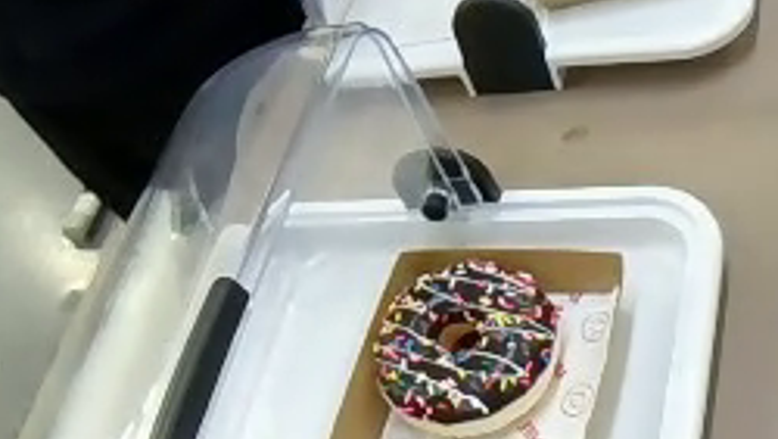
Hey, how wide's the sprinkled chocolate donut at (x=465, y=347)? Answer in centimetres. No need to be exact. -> The sprinkled chocolate donut at (x=465, y=347): about 9 cm.
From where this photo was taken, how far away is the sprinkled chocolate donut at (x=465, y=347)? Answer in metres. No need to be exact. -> Roughly 0.58 m.
